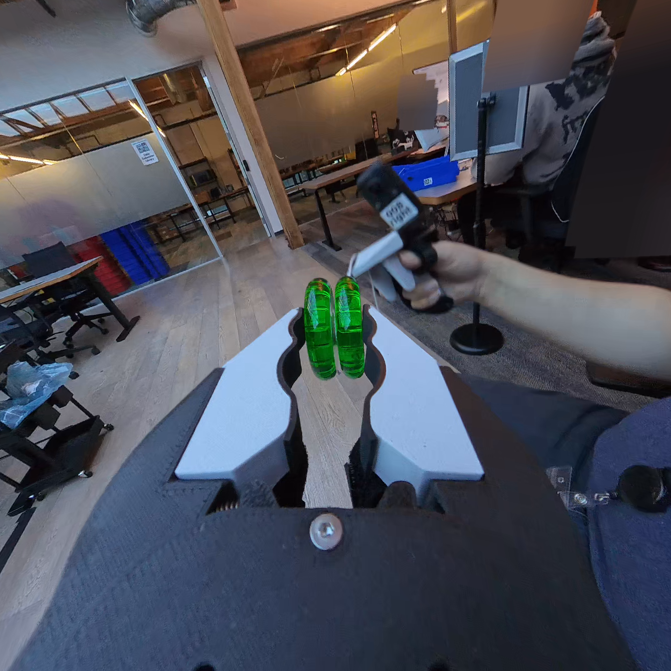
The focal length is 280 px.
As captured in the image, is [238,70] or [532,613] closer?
[532,613]

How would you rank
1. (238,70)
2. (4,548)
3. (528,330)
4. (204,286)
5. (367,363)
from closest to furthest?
(367,363) < (528,330) < (4,548) < (238,70) < (204,286)

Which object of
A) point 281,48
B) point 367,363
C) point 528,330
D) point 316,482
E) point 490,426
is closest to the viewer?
point 490,426

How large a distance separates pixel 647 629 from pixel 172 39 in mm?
5547

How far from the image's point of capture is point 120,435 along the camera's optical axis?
1.639m

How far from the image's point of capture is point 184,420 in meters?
0.076

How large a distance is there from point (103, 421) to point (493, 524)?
235.6 centimetres

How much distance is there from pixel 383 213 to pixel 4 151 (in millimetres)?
5761

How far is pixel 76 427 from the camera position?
5.427 feet

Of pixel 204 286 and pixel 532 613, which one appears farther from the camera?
pixel 204 286

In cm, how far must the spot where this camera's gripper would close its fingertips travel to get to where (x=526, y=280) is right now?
26.7

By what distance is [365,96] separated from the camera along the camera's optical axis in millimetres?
4521

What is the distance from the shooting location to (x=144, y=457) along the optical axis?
0.220 ft

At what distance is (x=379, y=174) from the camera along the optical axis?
326 millimetres

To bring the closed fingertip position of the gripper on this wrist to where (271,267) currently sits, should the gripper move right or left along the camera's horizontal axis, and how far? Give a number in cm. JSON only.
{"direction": "left", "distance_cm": 79.7}

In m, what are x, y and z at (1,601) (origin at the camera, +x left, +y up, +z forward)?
(1.240, -0.988, 1.046)

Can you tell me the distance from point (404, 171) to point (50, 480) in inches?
96.89

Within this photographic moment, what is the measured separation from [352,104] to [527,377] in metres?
5.138

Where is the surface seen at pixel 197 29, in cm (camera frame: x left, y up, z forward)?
(172.7, 382.8, 352.6)

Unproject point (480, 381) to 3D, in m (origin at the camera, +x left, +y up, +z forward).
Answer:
(-0.259, -0.082, 0.505)

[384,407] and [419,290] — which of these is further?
[419,290]

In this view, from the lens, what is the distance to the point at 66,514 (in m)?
1.285

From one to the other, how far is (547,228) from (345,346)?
155.5 centimetres

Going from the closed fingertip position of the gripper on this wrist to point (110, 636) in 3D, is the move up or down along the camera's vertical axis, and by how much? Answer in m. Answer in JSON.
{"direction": "down", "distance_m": 0.057}

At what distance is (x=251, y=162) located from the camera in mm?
4365

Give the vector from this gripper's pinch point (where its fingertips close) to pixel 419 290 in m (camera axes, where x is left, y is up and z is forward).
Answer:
(-0.091, 0.034, 0.151)

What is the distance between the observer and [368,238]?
10.944 ft
